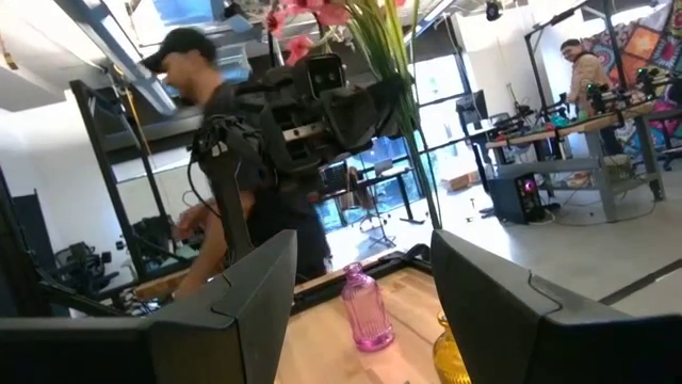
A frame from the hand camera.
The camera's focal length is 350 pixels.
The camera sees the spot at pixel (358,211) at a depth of 4.50 meters.
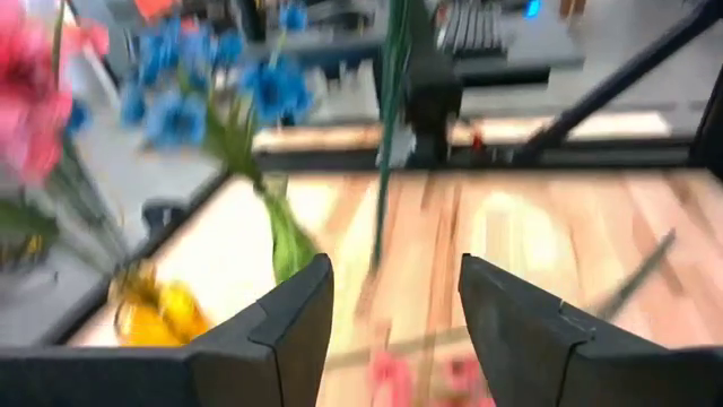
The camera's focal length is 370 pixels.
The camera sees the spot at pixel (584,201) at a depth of 0.46 meters.
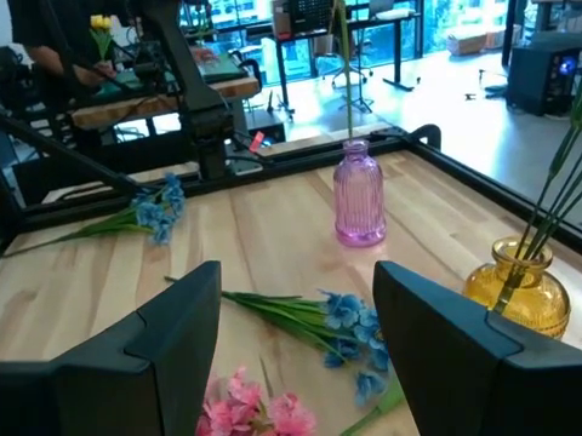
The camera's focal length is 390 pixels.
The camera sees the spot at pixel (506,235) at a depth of 0.49 meters.
